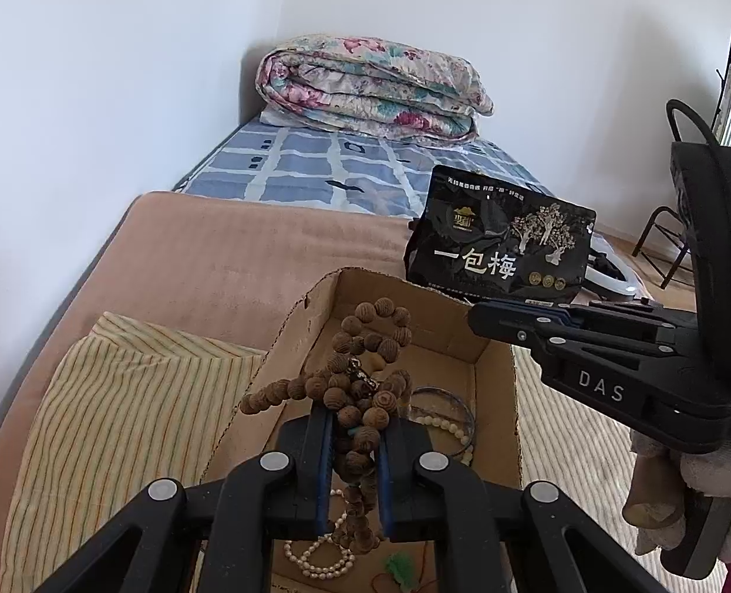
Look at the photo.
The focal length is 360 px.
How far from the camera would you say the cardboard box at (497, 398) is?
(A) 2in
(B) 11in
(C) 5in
(B)
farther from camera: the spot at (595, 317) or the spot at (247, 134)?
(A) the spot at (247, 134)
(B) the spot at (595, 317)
(A)
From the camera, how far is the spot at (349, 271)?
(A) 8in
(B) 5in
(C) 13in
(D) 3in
(C)
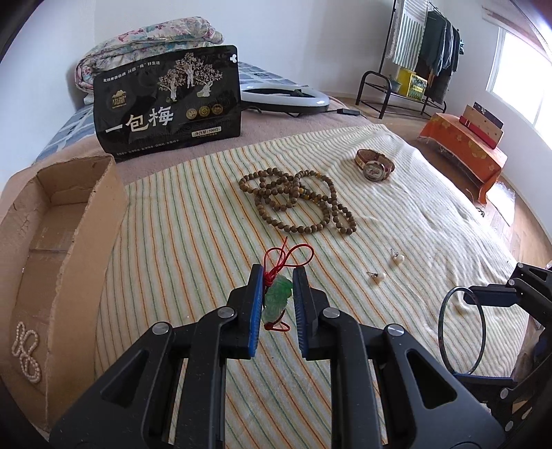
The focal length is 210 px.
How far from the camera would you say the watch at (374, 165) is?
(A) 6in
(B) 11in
(B)
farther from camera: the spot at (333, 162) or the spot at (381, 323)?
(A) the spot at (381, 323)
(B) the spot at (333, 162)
(B)
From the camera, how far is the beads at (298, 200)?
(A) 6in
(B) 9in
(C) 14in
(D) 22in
(B)
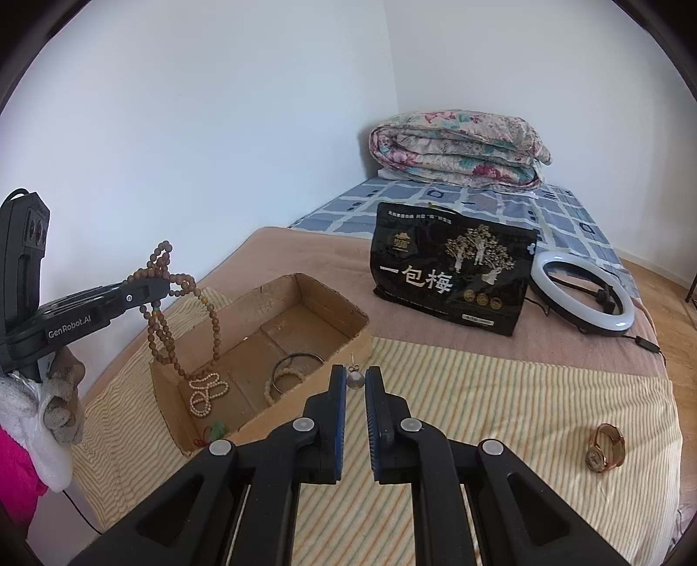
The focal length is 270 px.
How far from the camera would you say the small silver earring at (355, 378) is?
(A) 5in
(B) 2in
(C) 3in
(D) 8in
(A)
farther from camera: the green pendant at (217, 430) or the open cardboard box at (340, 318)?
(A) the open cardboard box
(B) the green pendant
(A)
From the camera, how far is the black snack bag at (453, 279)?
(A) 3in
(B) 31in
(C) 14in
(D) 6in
(C)
